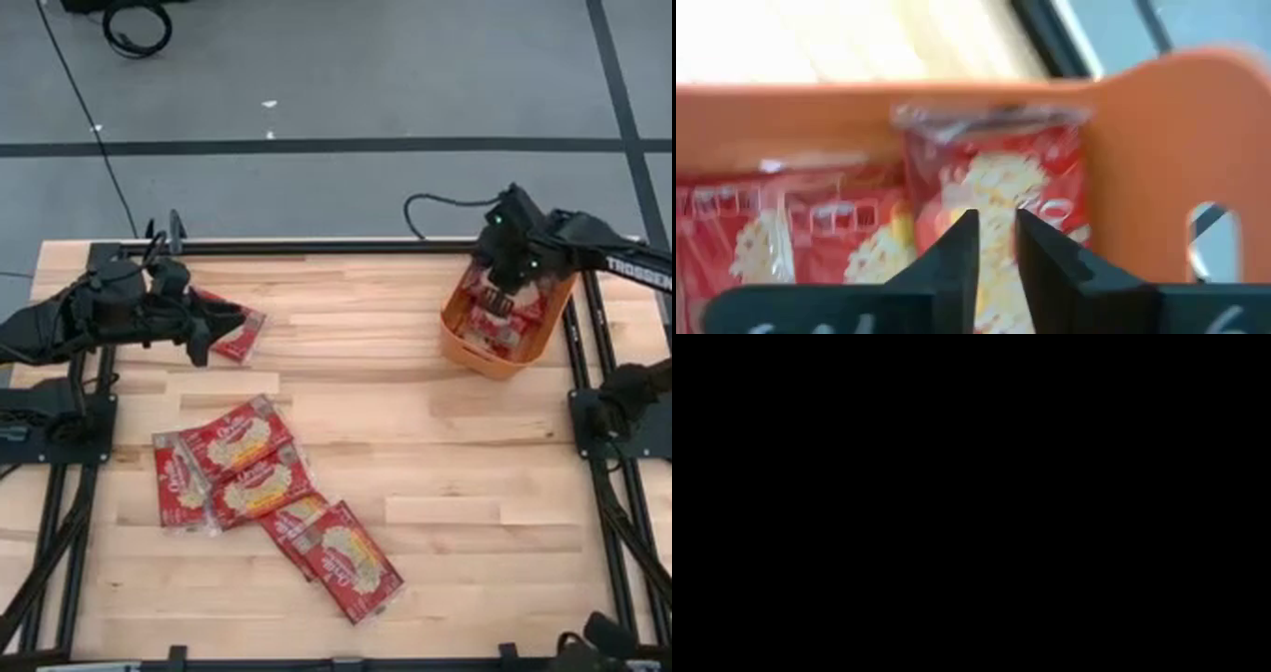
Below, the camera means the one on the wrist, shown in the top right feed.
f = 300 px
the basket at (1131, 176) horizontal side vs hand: right
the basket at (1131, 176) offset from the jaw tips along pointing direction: 4.2 centimetres
